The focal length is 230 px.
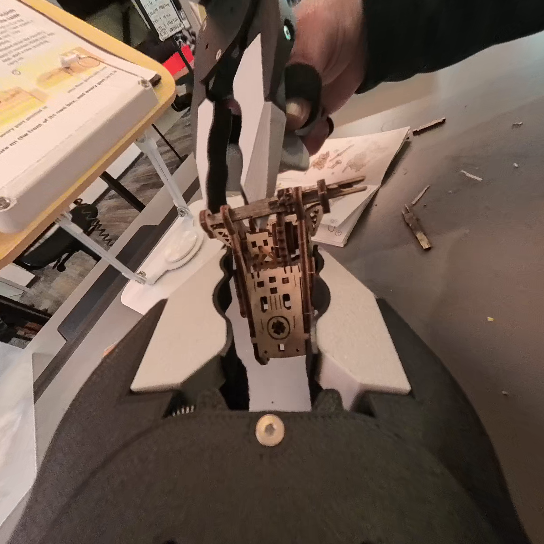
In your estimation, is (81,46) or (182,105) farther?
(182,105)

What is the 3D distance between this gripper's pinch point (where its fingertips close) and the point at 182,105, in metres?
3.385

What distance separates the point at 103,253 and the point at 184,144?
12.862 ft

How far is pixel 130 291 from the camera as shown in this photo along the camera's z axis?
0.366m

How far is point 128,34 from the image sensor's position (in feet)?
16.207

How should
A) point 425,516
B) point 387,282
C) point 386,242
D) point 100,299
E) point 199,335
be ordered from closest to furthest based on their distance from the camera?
point 425,516 < point 199,335 < point 387,282 < point 386,242 < point 100,299

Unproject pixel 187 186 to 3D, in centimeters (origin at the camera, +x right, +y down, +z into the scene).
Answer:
(-19.2, -19.6, 52.2)

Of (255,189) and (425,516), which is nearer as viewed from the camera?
(425,516)

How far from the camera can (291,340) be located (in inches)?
4.86

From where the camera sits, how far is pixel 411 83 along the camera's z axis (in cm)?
33.8

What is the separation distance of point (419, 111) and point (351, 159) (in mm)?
107

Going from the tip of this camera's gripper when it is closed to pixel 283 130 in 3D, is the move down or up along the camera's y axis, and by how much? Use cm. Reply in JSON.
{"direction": "up", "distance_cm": 6.3}

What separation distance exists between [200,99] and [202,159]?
1.89 inches

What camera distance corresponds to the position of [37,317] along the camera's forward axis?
145.9cm

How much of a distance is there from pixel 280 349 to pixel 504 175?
23.9 cm

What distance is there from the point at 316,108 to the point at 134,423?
0.181 meters

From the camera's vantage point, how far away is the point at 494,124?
22.8cm

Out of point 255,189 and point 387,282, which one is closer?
point 255,189

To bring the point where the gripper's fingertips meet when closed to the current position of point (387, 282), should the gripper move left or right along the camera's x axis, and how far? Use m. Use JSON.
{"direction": "right", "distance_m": 0.096}

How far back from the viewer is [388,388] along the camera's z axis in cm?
6.1

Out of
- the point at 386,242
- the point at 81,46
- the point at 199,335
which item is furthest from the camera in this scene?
the point at 81,46

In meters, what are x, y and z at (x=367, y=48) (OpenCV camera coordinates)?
(0.074, -0.173, 0.176)

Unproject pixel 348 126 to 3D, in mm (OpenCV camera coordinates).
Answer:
(117, -223, 350)

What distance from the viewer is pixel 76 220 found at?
1.446 m

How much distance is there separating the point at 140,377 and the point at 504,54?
48.7cm

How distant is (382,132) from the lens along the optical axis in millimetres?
294

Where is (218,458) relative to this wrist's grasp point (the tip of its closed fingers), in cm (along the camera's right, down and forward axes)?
(-1.1, 5.2, -10.7)
